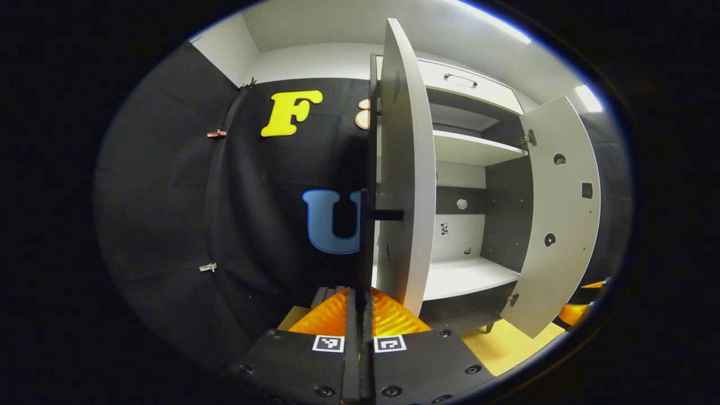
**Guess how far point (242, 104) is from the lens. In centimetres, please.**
61.1 cm

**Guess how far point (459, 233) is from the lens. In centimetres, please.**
56.9 cm

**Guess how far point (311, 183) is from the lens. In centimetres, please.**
65.2 cm

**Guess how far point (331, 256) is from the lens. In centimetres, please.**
65.5 cm

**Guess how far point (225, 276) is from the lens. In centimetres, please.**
60.6 cm

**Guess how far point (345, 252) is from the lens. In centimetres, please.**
65.9 cm

